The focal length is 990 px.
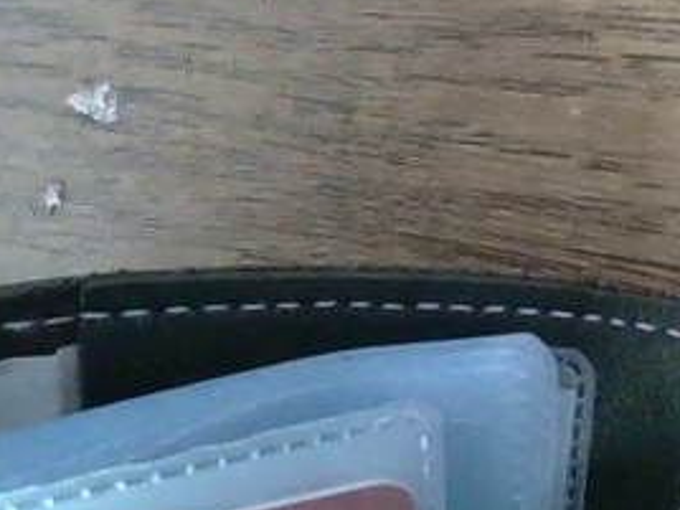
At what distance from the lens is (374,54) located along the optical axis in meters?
0.108

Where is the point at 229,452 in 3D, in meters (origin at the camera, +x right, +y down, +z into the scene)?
(-0.009, 0.017, 0.089)

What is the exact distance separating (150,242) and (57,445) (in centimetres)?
4.7

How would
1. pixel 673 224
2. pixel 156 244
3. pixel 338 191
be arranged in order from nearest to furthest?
pixel 673 224
pixel 338 191
pixel 156 244

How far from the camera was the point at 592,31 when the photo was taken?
0.298 ft

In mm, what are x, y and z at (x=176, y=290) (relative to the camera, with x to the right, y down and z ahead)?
(-16, 4, 101)

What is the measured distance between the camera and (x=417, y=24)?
104 mm

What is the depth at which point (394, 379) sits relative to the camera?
92mm

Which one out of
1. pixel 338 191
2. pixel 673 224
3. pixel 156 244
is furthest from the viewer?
pixel 156 244

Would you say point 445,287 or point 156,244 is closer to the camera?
point 445,287

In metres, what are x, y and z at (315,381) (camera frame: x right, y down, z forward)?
(-0.002, 0.012, 0.093)

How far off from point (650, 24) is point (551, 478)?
0.139 feet

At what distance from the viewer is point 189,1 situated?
0.413ft

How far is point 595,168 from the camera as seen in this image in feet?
0.302

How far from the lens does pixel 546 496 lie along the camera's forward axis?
8.9cm

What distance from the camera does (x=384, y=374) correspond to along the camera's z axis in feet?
0.302

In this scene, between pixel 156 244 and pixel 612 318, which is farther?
pixel 156 244

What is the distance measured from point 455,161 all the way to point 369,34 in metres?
0.017

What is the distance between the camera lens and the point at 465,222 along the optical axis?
10.2cm

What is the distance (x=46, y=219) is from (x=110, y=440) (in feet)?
0.207
